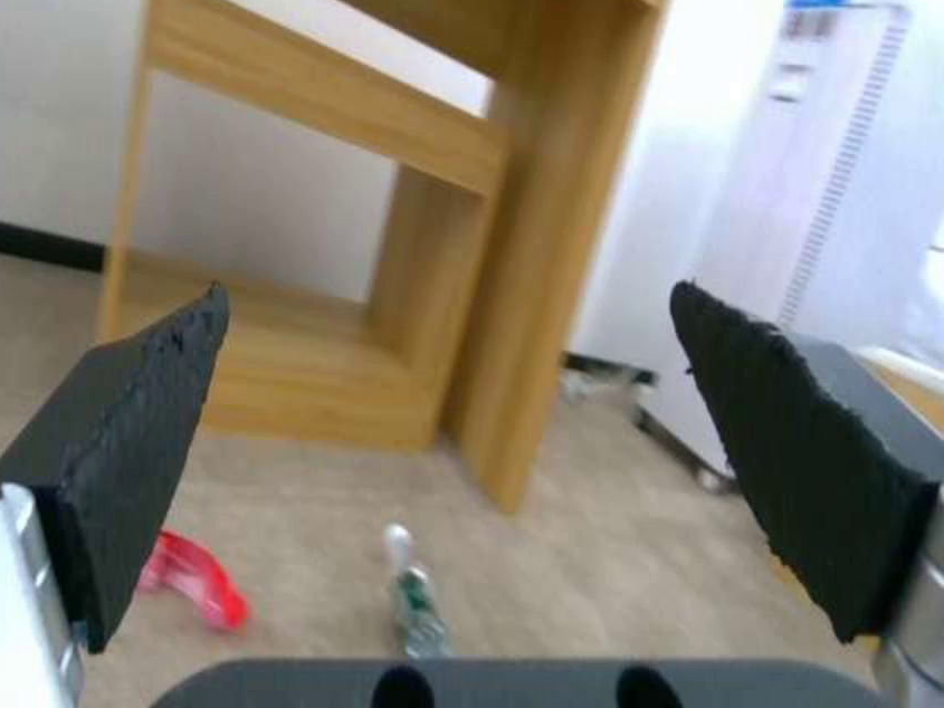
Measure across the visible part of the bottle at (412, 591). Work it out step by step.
Actual span ≈ 4.8 cm
Edge pixels: (392, 596), (431, 587)
Span in the image = √((431 − 392)² + (596 − 587)²) = 40 px
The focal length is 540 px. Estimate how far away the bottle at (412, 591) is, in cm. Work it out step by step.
Distance = focal length × actual span / span in the image = 540 × 4.8 / 40 = 64.8 cm
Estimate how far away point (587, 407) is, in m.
1.614
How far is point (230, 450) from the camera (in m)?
0.836
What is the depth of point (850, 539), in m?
0.081
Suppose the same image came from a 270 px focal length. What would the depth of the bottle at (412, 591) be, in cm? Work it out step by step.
Distance = focal length × actual span / span in the image = 270 × 4.8 / 40 = 32.4 cm
